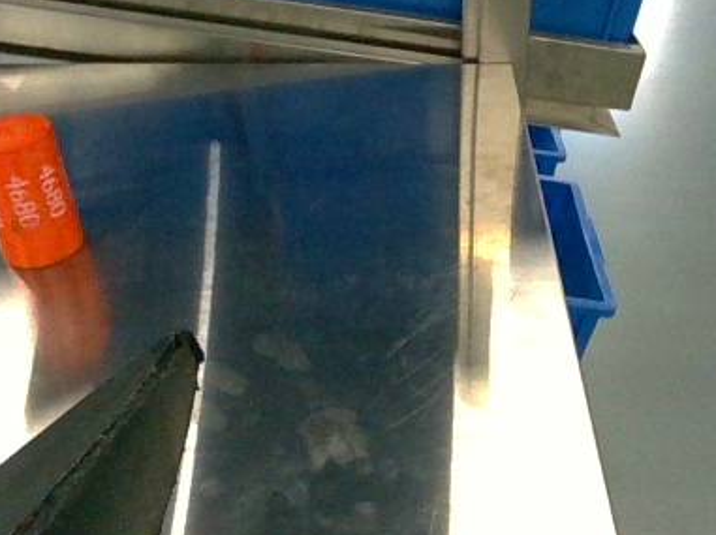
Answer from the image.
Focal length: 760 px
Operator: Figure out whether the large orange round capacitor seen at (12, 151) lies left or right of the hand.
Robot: left
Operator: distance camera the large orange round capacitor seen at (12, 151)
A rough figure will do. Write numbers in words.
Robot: four hundred twenty-two millimetres
